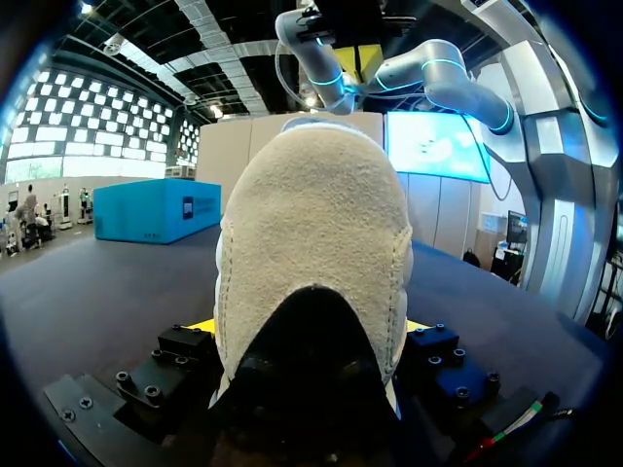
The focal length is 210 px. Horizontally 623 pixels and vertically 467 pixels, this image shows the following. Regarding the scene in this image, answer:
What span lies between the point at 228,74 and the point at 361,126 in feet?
11.619

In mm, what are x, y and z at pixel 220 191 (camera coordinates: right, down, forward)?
(-322, -170, 681)

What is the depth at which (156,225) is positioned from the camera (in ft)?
1.150

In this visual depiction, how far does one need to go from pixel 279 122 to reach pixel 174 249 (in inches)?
91.39

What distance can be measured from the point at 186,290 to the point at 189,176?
425.0 cm

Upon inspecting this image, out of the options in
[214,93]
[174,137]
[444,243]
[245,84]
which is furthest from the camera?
[174,137]

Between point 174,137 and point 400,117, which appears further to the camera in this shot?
point 174,137

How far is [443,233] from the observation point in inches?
87.00

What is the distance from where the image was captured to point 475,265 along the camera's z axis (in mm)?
1889

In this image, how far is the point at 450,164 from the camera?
1.477 meters

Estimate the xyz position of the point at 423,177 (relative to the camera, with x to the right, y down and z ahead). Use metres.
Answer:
(1.347, -0.718, 2.092)

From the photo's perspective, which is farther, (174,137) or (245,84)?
(174,137)

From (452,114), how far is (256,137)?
2.211 metres

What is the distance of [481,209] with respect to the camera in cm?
215.5

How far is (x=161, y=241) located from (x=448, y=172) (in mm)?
2042

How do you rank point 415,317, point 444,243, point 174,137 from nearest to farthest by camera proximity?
1. point 415,317
2. point 444,243
3. point 174,137

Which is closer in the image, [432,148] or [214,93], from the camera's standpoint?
[432,148]

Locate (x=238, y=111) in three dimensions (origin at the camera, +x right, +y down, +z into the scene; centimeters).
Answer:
(-202.7, -363.1, 483.2)

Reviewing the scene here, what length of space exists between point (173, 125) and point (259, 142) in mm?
4540

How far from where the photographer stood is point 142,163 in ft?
13.015

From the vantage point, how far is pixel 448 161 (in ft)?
4.861

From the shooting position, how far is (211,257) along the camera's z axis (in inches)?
12.52

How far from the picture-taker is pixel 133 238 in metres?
0.350
